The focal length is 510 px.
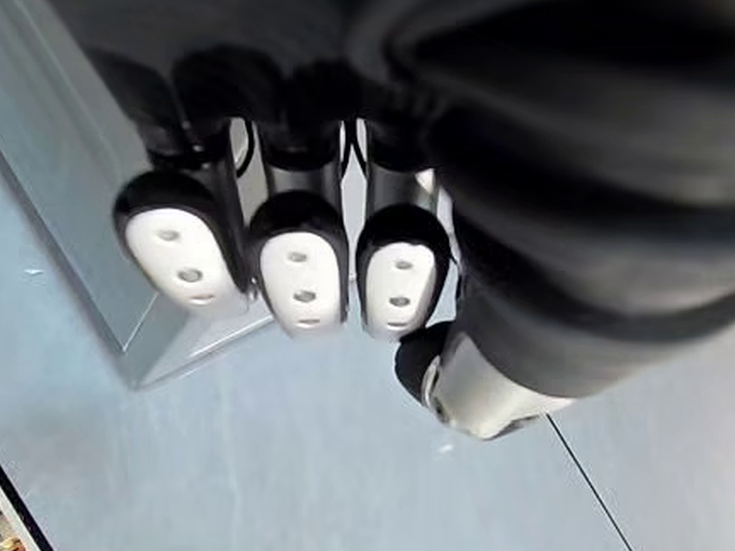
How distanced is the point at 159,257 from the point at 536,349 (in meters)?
0.072

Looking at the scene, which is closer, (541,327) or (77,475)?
(541,327)

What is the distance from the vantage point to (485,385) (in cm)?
9.9

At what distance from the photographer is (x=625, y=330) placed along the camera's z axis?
73 millimetres

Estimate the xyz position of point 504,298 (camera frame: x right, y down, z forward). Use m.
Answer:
(0.021, 0.004, 0.079)

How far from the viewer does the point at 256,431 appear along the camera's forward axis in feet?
1.425

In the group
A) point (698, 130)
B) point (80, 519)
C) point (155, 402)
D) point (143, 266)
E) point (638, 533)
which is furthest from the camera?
point (638, 533)

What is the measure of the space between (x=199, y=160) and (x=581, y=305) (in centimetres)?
6.8

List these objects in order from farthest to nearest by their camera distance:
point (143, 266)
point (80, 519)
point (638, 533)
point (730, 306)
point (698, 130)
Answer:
1. point (638, 533)
2. point (80, 519)
3. point (143, 266)
4. point (730, 306)
5. point (698, 130)

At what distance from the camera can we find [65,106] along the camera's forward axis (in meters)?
0.330

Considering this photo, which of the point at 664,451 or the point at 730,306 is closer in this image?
the point at 730,306

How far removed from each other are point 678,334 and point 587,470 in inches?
20.72

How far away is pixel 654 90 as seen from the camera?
0.159 feet

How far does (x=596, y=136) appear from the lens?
0.181 ft

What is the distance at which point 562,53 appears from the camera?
0.166 feet

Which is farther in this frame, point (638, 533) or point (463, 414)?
point (638, 533)

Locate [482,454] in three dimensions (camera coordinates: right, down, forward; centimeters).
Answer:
(12.6, 19.9, 54.9)

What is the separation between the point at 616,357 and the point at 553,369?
0.034ft

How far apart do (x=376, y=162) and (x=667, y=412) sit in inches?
27.20

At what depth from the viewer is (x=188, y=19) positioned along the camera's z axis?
7.0 cm

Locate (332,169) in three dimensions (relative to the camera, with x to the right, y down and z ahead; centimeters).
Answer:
(-0.7, -2.1, 10.5)

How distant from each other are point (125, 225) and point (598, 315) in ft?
0.269

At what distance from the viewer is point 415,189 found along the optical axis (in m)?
0.100
